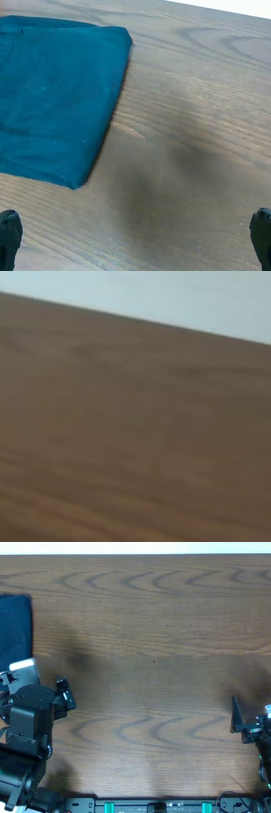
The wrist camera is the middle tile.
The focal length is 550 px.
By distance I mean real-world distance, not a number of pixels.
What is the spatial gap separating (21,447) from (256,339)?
0.977 feet

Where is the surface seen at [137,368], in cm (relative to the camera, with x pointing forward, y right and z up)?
(53.5, 0.4, 3.5)

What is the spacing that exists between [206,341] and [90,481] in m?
0.263

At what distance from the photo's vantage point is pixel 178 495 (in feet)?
1.248

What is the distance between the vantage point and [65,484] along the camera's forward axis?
0.387 metres

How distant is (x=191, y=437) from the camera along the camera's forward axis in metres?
0.441

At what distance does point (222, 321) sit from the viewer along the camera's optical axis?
604 mm

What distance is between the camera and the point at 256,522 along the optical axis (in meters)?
0.357

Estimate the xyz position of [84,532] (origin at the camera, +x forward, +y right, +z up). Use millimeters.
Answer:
(348, -29, -77)

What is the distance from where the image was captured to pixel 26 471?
399mm

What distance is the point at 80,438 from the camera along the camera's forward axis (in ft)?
1.421

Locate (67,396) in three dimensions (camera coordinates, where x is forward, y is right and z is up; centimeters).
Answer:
(48.8, -5.4, 0.8)

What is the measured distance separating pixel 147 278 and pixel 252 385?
17.9 centimetres

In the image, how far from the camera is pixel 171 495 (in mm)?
380

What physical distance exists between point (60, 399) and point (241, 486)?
0.175 metres

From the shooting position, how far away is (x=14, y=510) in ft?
1.193

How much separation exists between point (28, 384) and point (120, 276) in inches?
7.35
